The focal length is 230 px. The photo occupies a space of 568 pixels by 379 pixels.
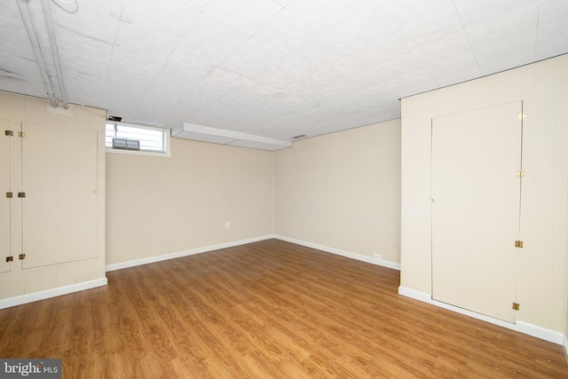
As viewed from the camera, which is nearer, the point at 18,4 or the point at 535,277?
the point at 18,4

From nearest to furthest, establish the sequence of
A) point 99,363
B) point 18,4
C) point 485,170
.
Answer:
point 18,4 < point 99,363 < point 485,170

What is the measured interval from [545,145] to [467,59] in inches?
43.6

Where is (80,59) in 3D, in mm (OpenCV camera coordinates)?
(-1893, -1204, 2107)

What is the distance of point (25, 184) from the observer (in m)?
2.92

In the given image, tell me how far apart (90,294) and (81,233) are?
0.86 m

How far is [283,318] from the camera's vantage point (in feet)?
8.39

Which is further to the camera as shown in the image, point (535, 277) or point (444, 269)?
point (444, 269)

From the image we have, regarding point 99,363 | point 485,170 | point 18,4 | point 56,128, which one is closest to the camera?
point 18,4

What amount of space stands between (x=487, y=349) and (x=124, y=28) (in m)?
4.02

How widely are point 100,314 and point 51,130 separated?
2535 mm

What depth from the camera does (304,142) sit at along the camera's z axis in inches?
222

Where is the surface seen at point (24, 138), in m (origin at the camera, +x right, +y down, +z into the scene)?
(-3.34, -0.65, 2.92)

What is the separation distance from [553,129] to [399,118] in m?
2.01

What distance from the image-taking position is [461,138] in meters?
2.62

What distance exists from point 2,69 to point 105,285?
2.89 meters

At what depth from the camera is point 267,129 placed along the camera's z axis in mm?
4648

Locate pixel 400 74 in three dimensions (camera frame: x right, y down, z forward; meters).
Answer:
(1.24, -1.22, 2.40)

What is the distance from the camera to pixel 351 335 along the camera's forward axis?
2.24m

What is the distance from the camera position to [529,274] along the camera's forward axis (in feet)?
7.36

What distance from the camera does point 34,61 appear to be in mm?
2152

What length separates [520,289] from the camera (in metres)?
2.29

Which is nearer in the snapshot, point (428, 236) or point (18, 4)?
point (18, 4)
